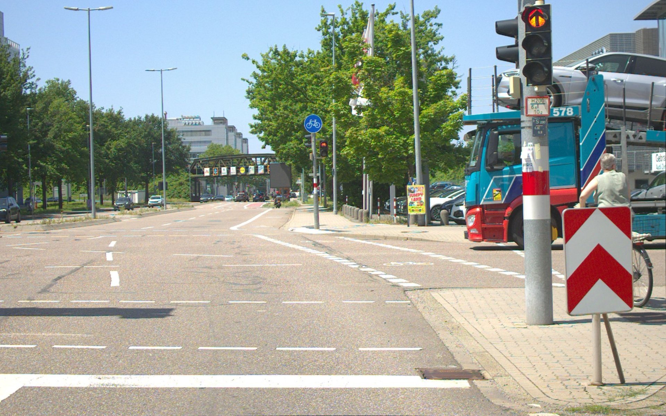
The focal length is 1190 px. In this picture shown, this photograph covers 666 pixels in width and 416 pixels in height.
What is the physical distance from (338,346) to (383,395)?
2.52 meters

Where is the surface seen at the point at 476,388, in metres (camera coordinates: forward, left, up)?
(8.82, -1.08, -1.36)

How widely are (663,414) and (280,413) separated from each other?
2.54m

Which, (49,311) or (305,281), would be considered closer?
(49,311)

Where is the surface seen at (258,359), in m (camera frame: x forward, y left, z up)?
(10.24, 0.63, -1.33)

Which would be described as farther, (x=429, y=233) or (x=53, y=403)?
(x=429, y=233)

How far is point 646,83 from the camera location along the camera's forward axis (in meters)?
24.2

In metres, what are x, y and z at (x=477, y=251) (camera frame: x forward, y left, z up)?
(24.73, -3.05, -0.99)

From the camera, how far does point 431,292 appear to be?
1609 cm

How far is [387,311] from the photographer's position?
13.9 metres

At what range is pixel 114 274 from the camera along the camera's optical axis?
19.2m

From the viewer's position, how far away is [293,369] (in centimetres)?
971

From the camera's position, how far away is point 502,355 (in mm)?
10382

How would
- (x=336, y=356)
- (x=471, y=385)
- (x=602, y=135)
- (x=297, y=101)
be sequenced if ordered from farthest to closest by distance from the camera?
(x=297, y=101), (x=602, y=135), (x=336, y=356), (x=471, y=385)

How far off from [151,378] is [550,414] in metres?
3.20

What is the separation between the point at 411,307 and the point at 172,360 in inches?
185

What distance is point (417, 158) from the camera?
40.6 m

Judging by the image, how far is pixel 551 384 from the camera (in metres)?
8.84

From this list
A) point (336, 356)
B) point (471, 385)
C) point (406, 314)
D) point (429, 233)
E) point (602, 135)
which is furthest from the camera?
point (429, 233)

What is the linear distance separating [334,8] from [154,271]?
176 ft

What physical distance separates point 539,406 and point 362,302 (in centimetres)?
683

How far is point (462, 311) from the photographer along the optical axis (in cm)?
1379

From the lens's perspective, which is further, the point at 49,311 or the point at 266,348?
the point at 49,311
